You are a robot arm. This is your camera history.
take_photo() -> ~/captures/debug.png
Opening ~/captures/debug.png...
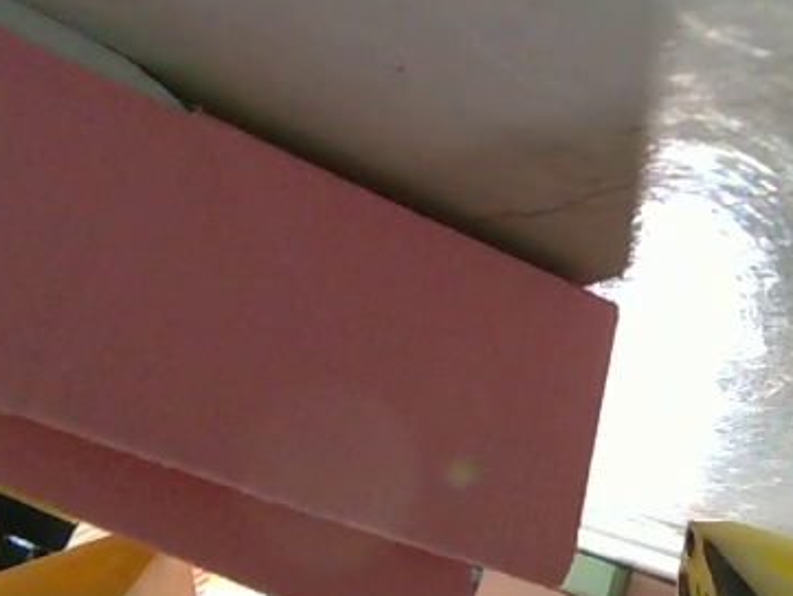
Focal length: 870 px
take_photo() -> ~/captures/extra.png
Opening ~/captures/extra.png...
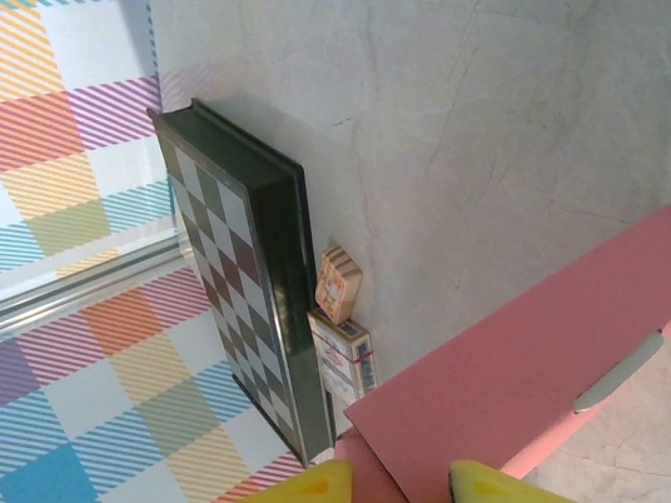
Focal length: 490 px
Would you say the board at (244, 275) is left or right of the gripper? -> left
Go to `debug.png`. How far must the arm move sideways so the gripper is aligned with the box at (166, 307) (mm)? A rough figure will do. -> 21 mm to the left
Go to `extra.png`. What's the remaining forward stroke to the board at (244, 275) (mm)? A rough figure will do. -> 311 mm
